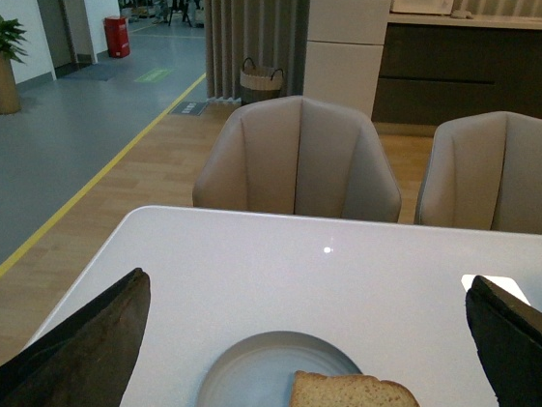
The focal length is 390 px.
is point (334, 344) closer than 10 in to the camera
nope
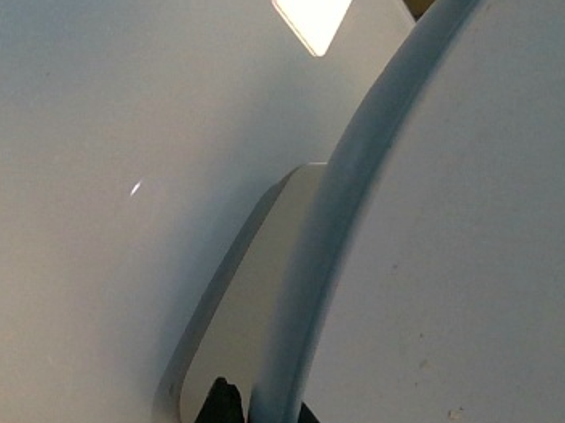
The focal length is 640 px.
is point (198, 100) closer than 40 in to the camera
yep
